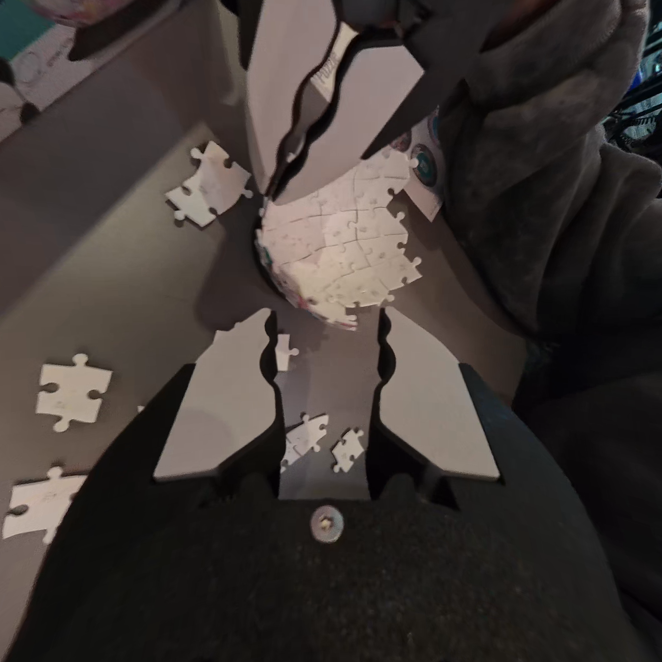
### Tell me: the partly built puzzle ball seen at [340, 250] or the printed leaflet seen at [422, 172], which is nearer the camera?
the partly built puzzle ball

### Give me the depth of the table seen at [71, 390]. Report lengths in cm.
approximately 14.8 centimeters

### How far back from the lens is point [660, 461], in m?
approximately 0.281 meters

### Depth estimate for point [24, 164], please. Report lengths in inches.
approximately 5.5 inches

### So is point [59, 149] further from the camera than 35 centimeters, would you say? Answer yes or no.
no

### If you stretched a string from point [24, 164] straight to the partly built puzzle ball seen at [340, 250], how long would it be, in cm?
approximately 18.4 centimeters

